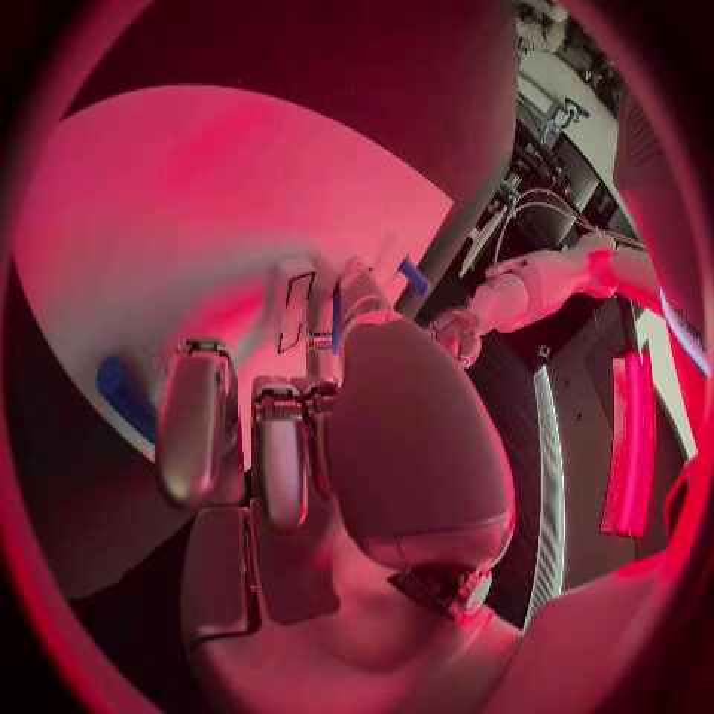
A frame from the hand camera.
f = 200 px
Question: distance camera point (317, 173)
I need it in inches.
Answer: 3.3 in.

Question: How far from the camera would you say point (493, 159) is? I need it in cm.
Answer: The camera is 27.2 cm from point (493, 159).

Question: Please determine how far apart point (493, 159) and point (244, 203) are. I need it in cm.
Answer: Looks like 46.6 cm.

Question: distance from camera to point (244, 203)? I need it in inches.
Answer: Close to 2.6 in.

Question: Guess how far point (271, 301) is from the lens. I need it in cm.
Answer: Roughly 11.7 cm.

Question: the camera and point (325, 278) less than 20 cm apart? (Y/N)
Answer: Y

